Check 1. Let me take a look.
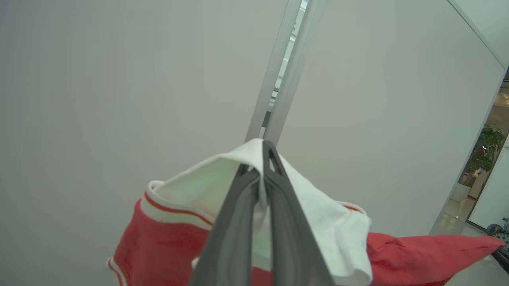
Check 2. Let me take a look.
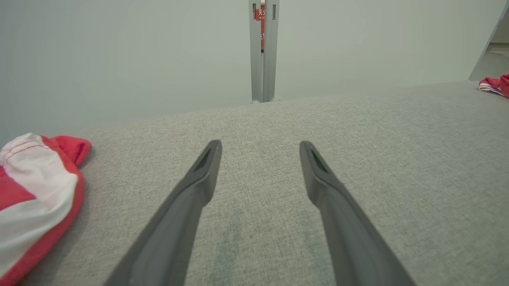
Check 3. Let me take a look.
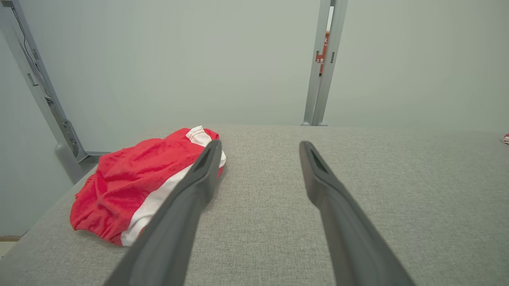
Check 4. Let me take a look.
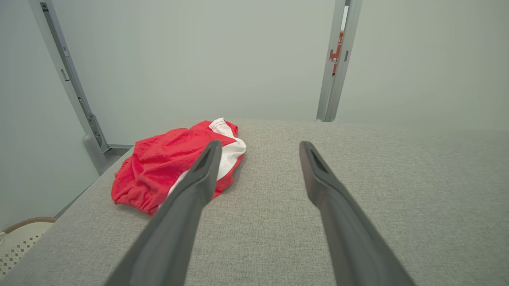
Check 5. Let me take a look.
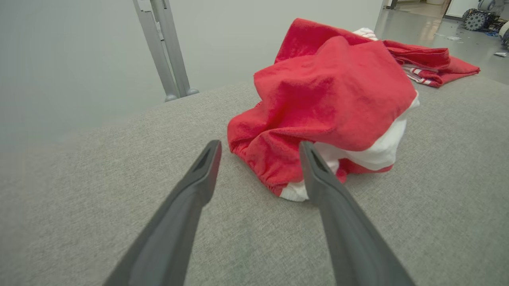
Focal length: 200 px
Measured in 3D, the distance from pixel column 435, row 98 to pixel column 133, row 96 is 0.686 m.
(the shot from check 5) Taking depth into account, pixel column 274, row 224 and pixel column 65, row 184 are 0.211 m apart.
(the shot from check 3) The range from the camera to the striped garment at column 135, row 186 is 0.202 m.
